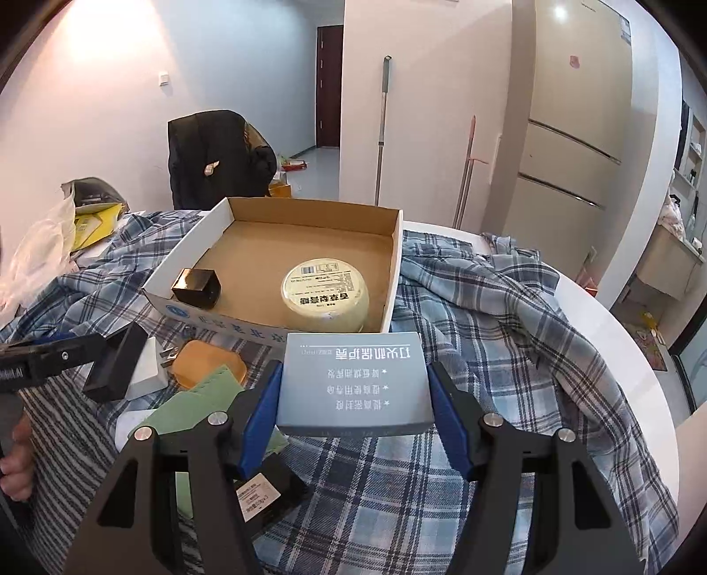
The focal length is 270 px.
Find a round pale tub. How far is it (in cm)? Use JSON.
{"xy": [325, 292], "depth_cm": 20.3}
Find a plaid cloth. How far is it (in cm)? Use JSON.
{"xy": [508, 354], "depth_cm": 21.7}
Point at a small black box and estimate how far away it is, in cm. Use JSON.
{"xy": [196, 288], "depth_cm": 22.7}
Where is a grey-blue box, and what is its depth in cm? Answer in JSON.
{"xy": [354, 383], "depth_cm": 10.5}
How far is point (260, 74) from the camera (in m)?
2.076
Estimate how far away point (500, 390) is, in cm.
19.3
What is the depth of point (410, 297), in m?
0.272
